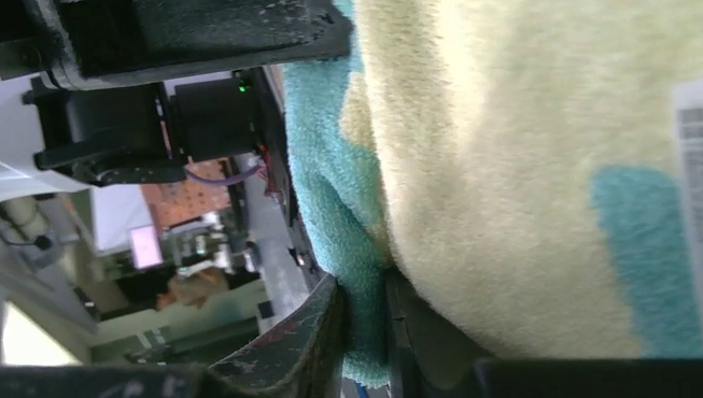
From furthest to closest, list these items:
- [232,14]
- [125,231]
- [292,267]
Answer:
[125,231], [292,267], [232,14]

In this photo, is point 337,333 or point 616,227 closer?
point 616,227

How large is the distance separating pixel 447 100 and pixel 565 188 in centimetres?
3.3

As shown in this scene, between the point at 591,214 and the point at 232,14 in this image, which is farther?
the point at 232,14

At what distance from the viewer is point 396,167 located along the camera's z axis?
0.112m

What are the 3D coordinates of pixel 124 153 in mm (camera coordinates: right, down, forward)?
(-156, -31, 332)

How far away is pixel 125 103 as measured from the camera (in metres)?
0.338

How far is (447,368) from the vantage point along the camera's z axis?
0.238ft

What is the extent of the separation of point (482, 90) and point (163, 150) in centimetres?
31.2

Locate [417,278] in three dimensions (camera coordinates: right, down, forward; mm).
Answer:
(17, 20, 116)

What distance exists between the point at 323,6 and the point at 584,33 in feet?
0.235

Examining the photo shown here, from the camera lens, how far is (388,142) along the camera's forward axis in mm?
112

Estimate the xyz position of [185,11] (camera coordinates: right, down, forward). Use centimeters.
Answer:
(-4.5, -5.1, 13.1)

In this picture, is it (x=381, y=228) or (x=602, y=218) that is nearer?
(x=602, y=218)

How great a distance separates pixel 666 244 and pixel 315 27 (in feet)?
0.321

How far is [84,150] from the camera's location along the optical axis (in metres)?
0.322

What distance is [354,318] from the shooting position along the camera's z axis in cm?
13.1

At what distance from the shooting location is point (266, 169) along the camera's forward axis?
0.404 meters

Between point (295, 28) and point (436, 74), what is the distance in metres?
0.046

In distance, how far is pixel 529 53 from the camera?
0.267 feet

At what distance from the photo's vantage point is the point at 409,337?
0.096m

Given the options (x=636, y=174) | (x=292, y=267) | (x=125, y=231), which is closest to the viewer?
(x=636, y=174)
